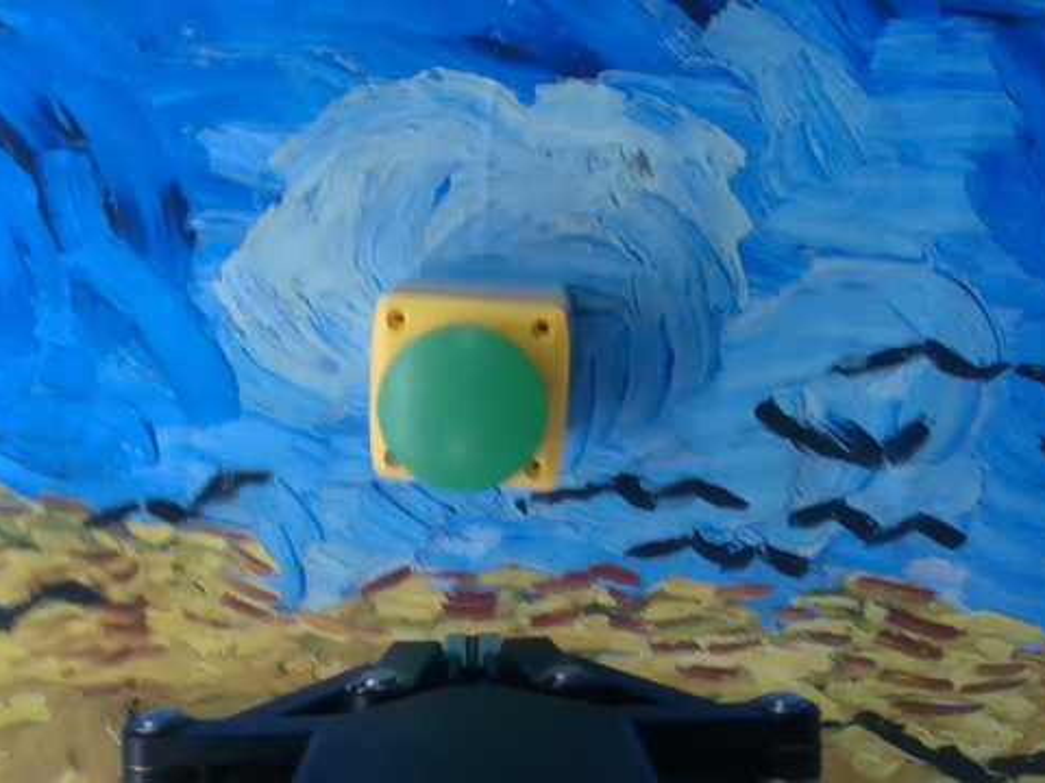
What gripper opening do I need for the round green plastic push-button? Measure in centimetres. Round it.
About 6cm.
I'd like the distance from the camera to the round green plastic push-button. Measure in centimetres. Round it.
About 34cm.
